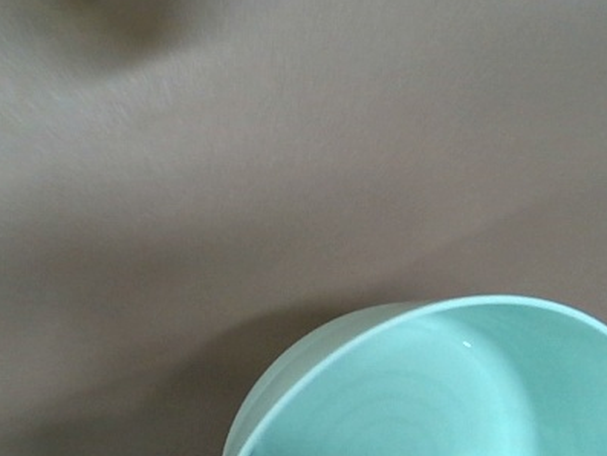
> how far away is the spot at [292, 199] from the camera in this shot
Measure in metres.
0.191 metres.
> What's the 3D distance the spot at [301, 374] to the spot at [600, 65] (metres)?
0.165 metres.
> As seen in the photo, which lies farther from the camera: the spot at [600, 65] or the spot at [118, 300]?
The spot at [600, 65].
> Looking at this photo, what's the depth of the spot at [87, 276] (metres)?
0.174 metres.
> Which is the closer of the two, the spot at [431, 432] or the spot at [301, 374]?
The spot at [301, 374].
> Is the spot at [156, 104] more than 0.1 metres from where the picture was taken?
Yes.
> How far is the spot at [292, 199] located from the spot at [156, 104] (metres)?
0.051 metres.
